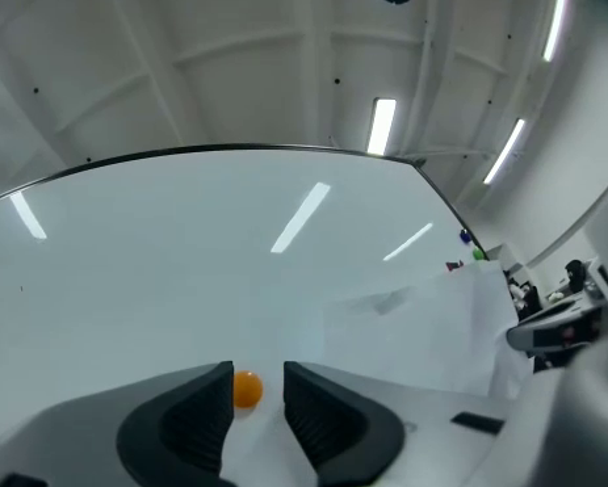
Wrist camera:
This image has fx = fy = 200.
the spot at (285, 352) distance to camera: 15.8 centimetres
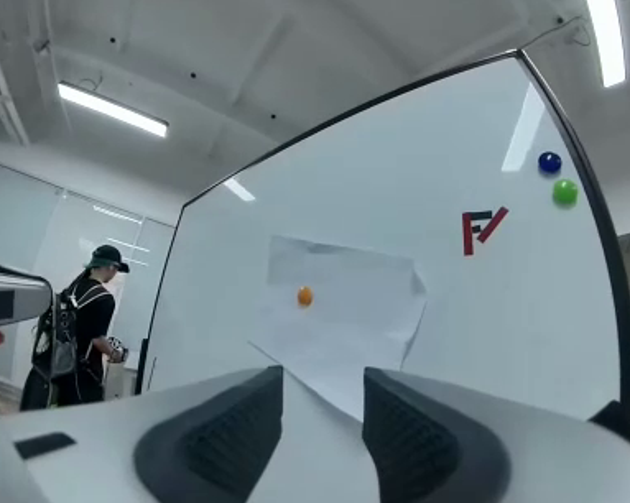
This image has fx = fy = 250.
the spot at (338, 58) distance to camera: 218.4 centimetres
